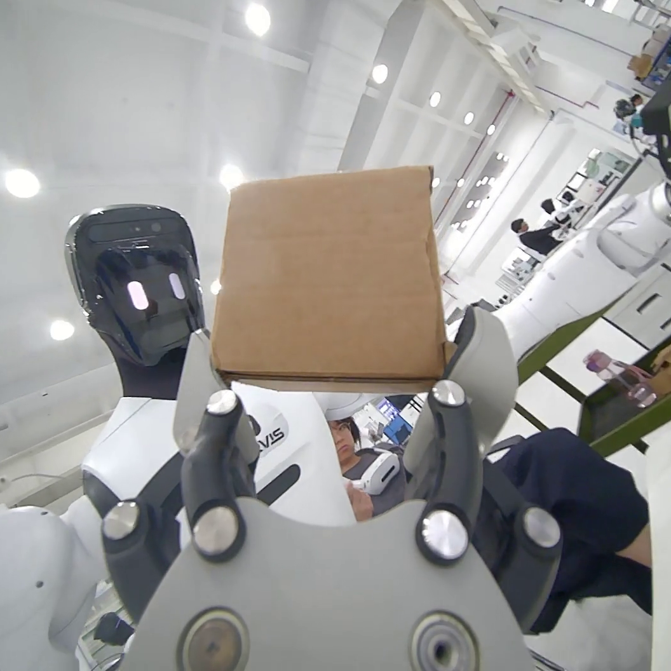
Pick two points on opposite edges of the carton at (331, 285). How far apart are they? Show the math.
Physical size ≈ 7.7 cm
Edges: (219, 295), (440, 276)
Size in pixels = √((440 - 219)² + (295 - 276)²) = 222 px
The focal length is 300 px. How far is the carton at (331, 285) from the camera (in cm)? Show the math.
Distance from the camera = focal length × physical size / size in pixels = 300 × 7.7 / 222 = 10.4 cm
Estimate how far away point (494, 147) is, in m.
6.39
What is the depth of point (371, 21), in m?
3.74
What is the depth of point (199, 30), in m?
2.72
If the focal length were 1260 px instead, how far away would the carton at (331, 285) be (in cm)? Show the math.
Distance from the camera = focal length × physical size / size in pixels = 1260 × 7.7 / 222 = 43.7 cm
